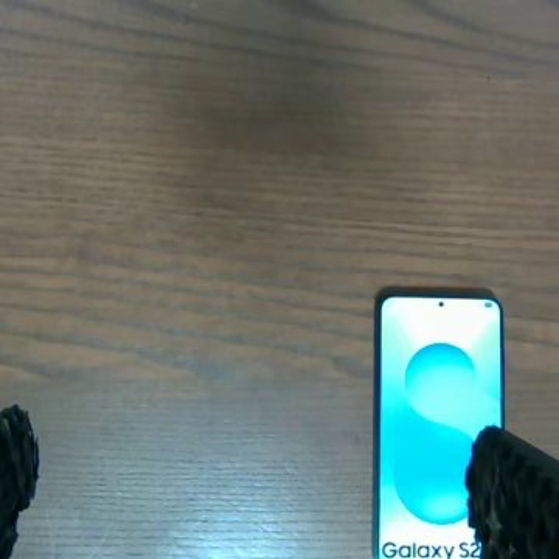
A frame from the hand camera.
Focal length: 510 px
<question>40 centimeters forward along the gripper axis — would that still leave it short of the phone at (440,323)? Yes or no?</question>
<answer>No</answer>
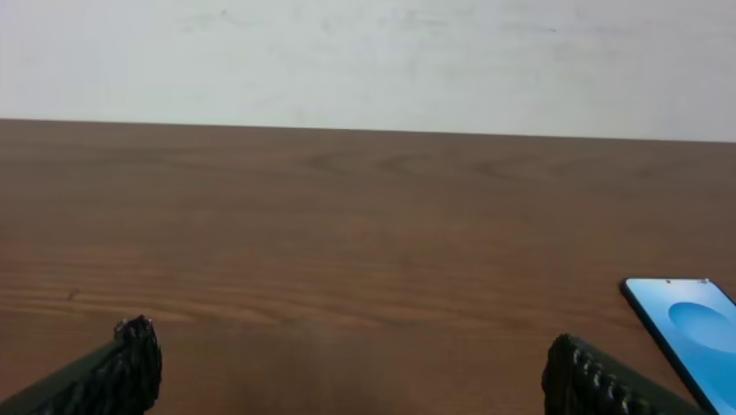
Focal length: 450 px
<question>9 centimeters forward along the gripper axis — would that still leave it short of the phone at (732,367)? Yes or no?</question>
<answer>Yes</answer>
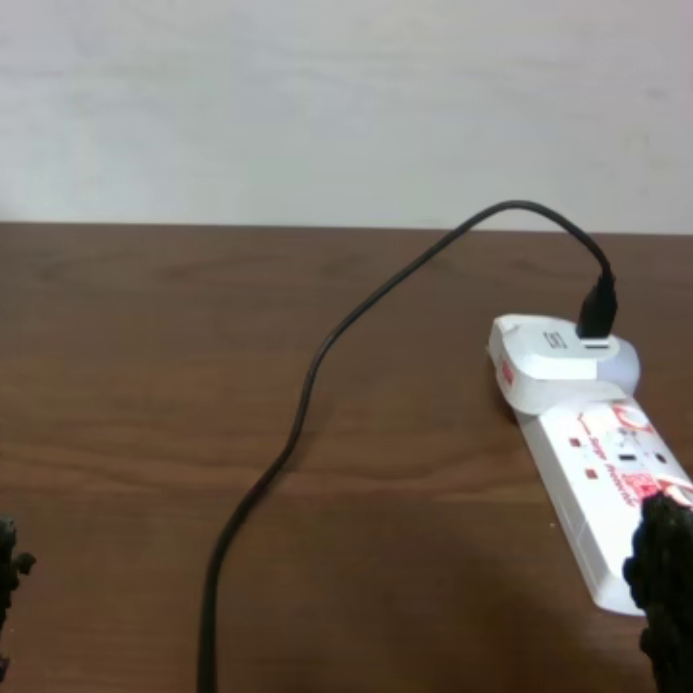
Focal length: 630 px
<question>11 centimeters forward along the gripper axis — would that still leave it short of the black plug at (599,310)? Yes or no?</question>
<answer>Yes</answer>
